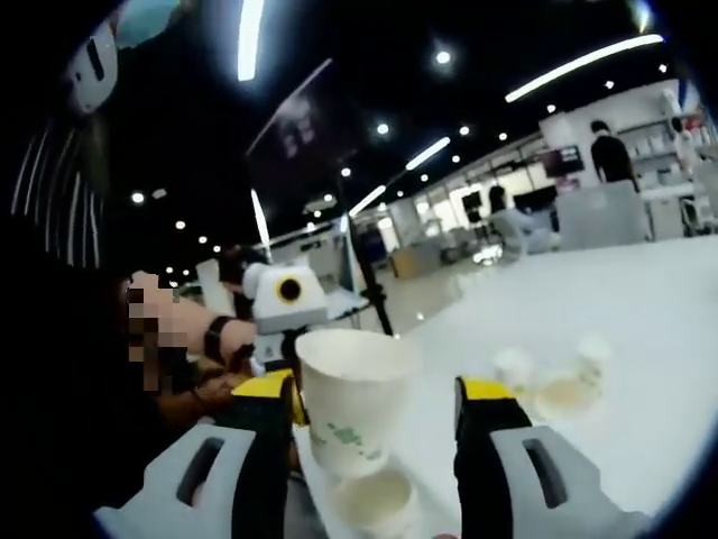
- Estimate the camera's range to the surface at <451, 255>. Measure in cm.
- ~541 centimeters.
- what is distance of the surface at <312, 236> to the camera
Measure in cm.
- ~586 centimeters.
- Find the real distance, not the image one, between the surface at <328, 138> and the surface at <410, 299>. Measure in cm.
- ~386 centimeters.
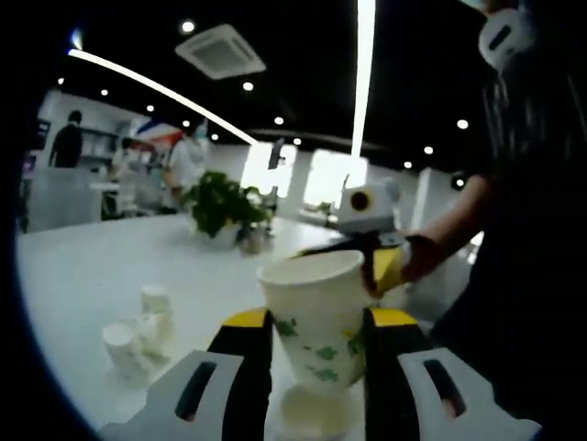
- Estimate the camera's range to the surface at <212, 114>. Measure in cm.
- ~357 centimeters.
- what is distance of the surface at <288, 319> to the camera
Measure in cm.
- ~9 centimeters.
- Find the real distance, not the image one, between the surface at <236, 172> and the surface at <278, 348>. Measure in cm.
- ~619 centimeters.
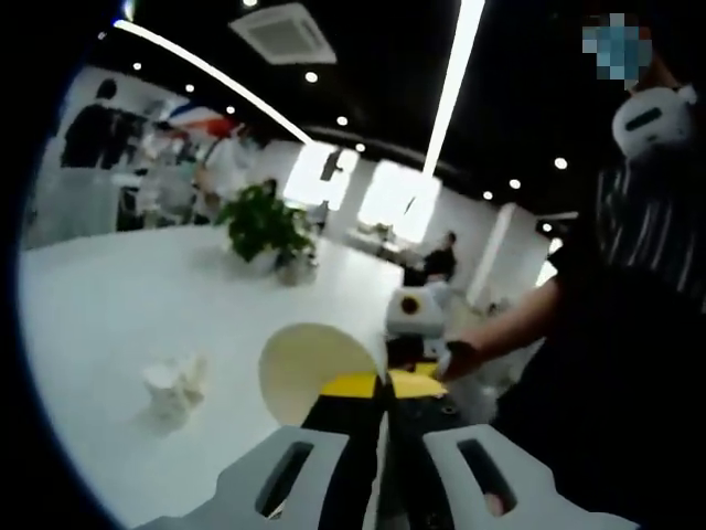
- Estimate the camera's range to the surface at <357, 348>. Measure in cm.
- ~11 centimeters.
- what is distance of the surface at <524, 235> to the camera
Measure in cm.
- ~436 centimeters.
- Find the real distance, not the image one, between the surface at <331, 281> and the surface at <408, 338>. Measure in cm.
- ~79 centimeters.
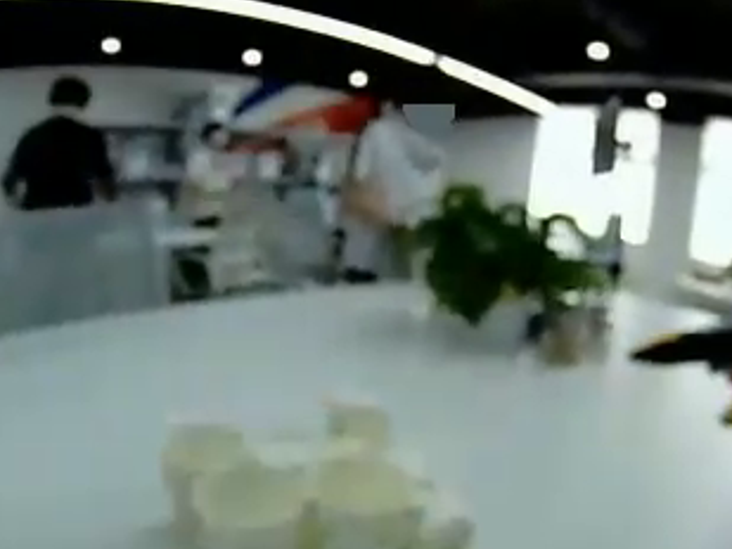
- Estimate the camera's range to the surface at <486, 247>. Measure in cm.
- ~83 centimeters.
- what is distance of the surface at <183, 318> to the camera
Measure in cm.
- ~104 centimeters.
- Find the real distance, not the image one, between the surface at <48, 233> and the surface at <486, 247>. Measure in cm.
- ~93 centimeters.
